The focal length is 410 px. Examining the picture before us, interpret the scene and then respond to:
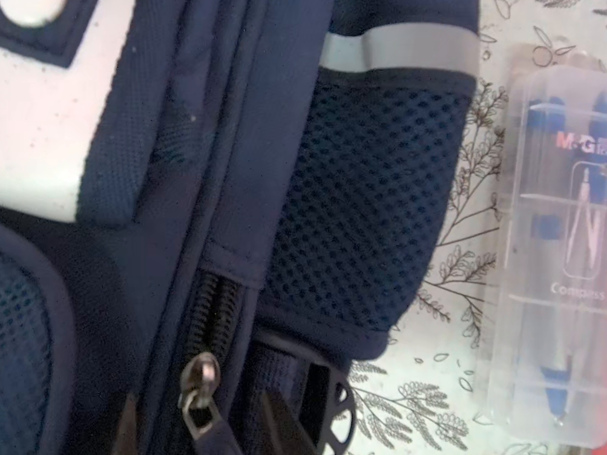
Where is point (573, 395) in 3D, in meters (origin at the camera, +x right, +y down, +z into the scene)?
(0.091, 0.055, 0.182)

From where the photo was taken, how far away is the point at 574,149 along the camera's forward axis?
0.574 feet

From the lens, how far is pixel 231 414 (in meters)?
0.103

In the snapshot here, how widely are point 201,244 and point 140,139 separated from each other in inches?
1.17

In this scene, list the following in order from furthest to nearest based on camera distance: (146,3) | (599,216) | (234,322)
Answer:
(599,216), (234,322), (146,3)

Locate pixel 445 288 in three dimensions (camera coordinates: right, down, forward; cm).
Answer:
(5.2, 2.1, 18.2)

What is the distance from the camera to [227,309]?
0.317 feet

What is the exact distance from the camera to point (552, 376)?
0.181m

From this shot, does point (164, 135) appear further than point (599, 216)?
No

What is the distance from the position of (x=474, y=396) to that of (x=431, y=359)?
0.073 feet

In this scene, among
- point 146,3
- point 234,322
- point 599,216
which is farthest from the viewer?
point 599,216

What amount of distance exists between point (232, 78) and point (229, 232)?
0.114 ft

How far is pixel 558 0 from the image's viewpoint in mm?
189

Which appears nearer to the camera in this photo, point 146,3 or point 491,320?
point 146,3

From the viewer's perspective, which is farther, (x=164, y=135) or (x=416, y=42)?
(x=416, y=42)

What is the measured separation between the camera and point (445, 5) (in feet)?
0.364

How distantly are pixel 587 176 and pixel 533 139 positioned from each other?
2.2 centimetres

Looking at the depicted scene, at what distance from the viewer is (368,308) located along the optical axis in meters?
0.118

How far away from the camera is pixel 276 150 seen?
0.102 meters

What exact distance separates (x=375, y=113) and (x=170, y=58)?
0.186 ft

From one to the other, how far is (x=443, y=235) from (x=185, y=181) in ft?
0.396

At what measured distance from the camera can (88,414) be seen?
76mm

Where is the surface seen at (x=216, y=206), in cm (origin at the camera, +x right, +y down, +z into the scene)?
(-2.1, -0.5, 9.5)
